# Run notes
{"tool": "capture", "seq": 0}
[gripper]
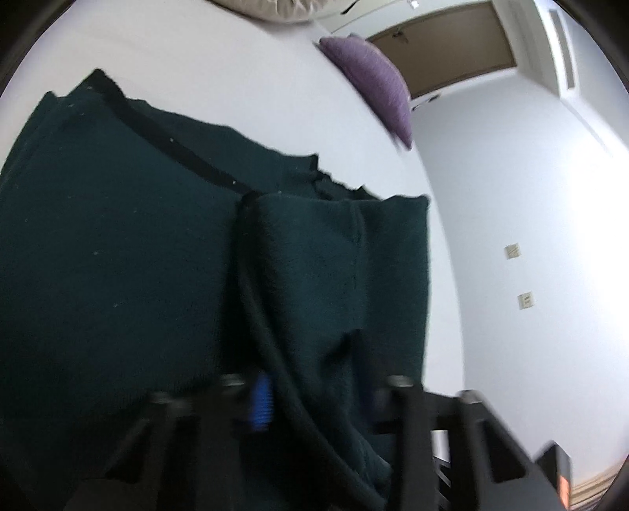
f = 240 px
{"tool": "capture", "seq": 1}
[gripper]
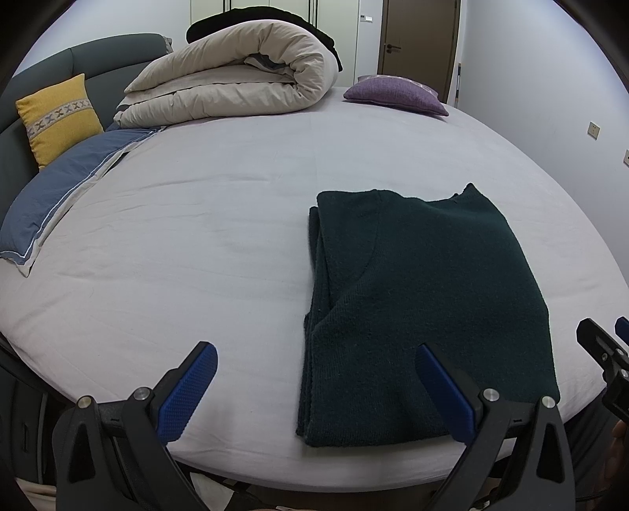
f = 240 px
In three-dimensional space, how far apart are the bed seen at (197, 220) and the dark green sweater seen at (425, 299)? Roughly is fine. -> 0.3 m.
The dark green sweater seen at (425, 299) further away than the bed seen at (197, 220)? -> No.
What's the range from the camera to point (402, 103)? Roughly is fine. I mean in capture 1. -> 0.7 m.
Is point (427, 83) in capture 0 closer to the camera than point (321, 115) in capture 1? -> No.
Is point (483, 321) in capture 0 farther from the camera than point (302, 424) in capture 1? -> Yes.
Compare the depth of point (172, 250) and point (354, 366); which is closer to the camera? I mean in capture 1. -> Point (354, 366).
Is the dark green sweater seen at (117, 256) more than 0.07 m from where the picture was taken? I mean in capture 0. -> Yes.
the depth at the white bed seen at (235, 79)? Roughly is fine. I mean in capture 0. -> 0.2 m.
